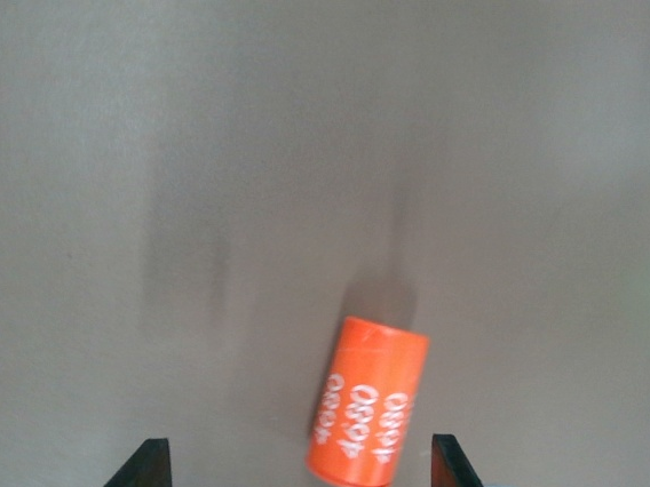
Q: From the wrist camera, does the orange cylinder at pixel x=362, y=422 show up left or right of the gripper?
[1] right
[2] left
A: 1
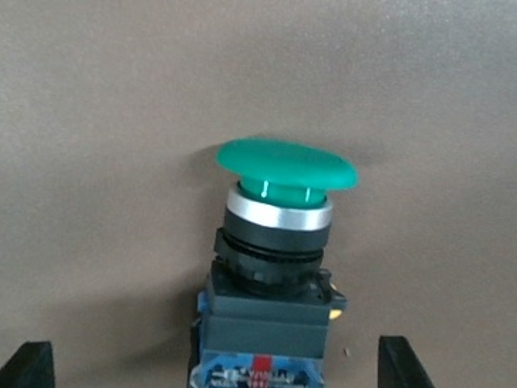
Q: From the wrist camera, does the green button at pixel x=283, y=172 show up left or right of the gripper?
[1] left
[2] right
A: 2
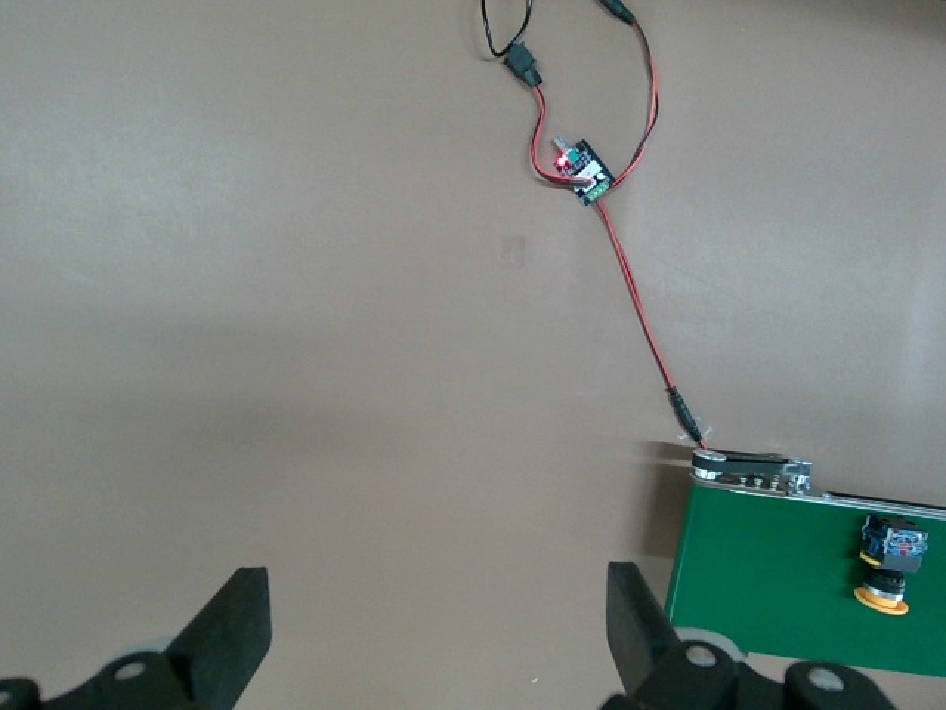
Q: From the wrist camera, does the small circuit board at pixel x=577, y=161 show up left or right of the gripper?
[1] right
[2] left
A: 1
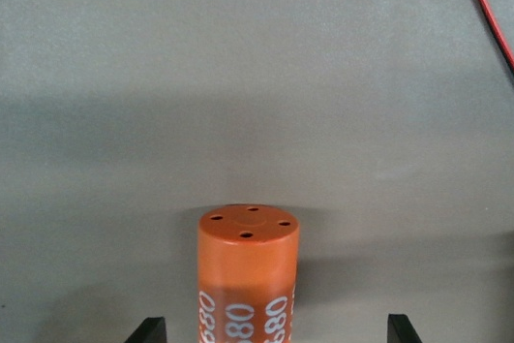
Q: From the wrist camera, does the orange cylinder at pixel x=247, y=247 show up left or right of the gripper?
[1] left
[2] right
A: 1
